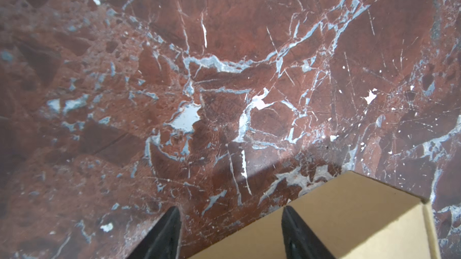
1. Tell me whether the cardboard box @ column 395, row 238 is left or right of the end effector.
Right.
